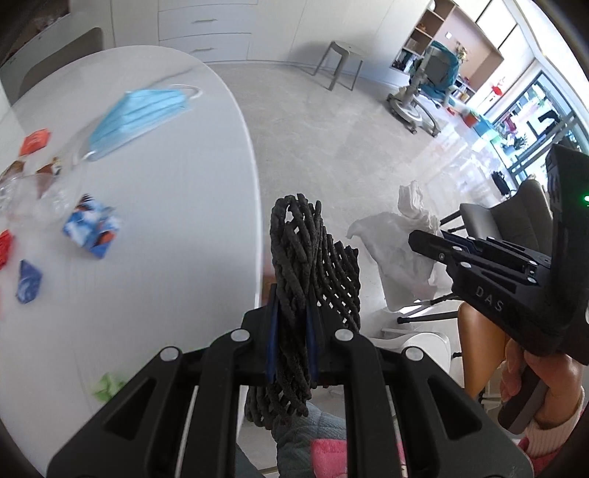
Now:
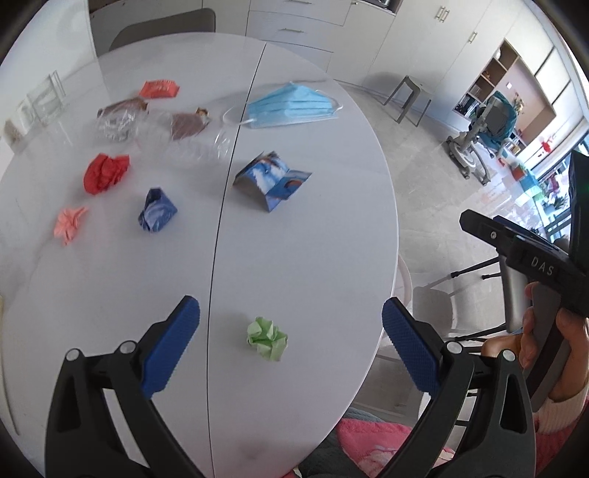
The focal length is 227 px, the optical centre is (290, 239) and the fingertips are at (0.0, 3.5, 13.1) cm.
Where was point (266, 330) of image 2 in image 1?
[110, 386]
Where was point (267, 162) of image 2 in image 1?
[80, 209]
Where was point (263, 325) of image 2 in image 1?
[108, 381]
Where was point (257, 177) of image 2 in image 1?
[71, 230]
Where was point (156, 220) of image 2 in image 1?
[25, 292]
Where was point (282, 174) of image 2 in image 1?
[97, 216]
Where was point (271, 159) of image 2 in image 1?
[83, 203]
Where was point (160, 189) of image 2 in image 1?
[24, 261]
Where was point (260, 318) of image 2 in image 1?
[106, 375]
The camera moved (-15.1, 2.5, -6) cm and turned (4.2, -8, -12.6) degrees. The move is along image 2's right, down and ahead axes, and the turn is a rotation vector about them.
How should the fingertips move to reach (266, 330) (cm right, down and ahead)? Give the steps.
Match in image 1: (110, 386)
Lens distortion: too large to triangulate
Estimated depth ~ 19.3 cm
Right of the camera ~ -2.1 cm
Down from the camera ~ 8.2 cm
From the fingertips = (right, down, depth) - fingertips = (-2.1, 8.2, 19.3) - (0.0, 3.5, 13.1) = (-2.1, 4.7, 6.2) cm
Between the fingers? no
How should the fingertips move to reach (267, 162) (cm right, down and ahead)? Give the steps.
Match in image 1: (80, 209)
Lens distortion: too large to triangulate
Estimated depth ~ 24.0 cm
Right of the camera ~ -2.6 cm
Down from the camera ~ -8.6 cm
From the fingertips = (right, down, depth) - fingertips = (-2.6, -8.6, 24.0) - (0.0, 3.5, 13.1) = (-2.6, -12.1, 10.9) cm
Between the fingers? no
